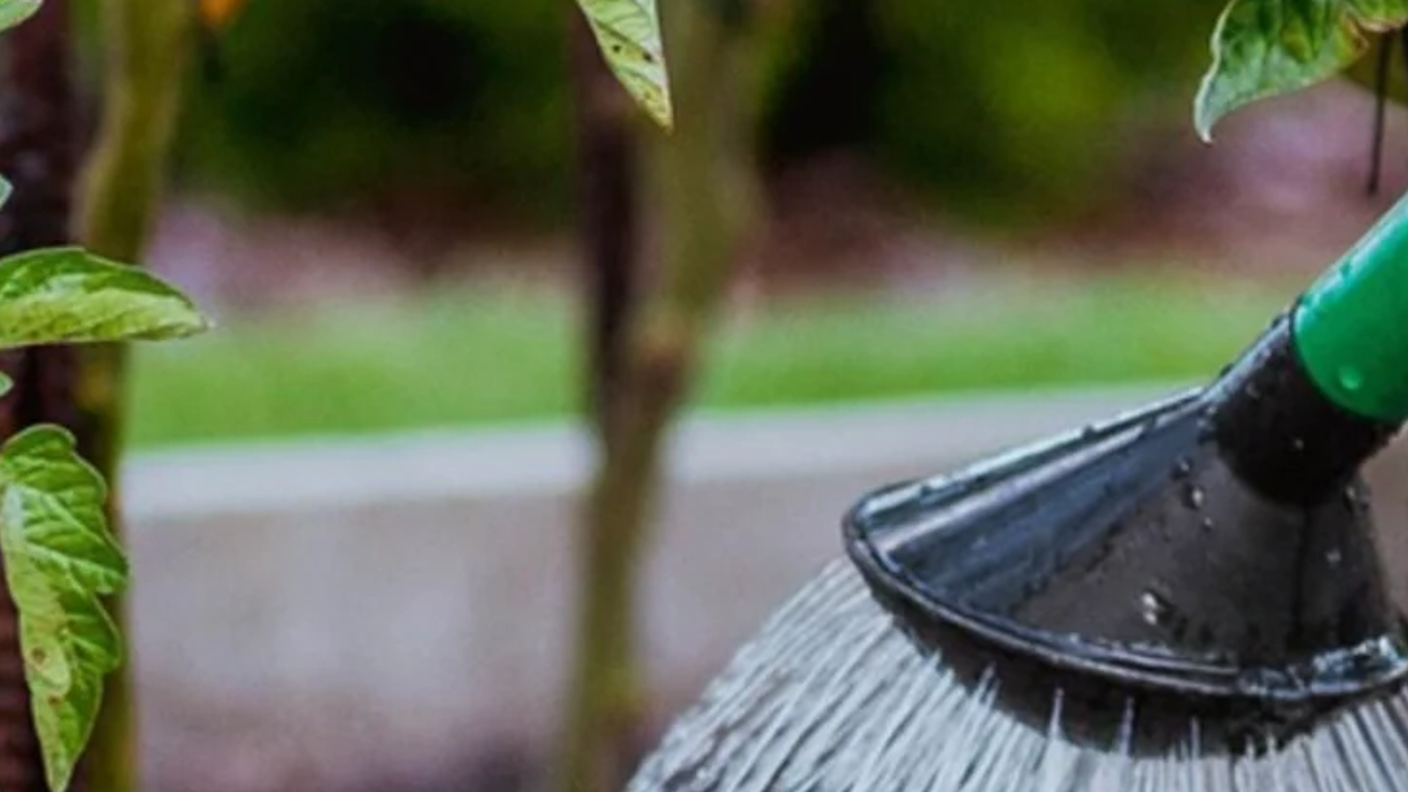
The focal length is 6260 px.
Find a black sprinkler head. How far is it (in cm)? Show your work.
Location: (1155, 568)
Opposite edges: (874, 583), (1376, 552)
Size in pixels = sqrt((1376 - 874)^2 + (583 - 552)^2) = 503 px
True size ≈ 8.9 cm
Depth = focal length * true size / size in pixels = 6260 * 8.9 / 503 = 110.8 cm
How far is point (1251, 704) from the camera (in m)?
1.109
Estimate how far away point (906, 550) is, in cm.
112.1
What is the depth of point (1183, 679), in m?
1.100
